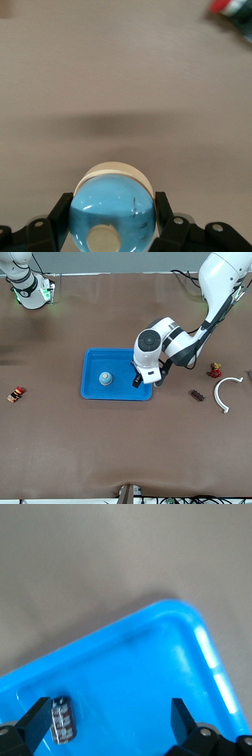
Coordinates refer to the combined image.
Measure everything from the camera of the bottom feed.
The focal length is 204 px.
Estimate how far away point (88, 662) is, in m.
0.239
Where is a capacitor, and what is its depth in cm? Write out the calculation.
Location: (63, 719)
Opposite edges: (57, 697), (65, 743)
Size in the image = sqrt((65 - 57)^2 + (743 - 697)^2) = 47 px
Real size: about 5.3 cm
Depth = focal length * real size / size in the image = 204 * 5.3 / 47 = 23.0 cm
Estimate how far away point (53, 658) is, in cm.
21.0
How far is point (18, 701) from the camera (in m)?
0.253
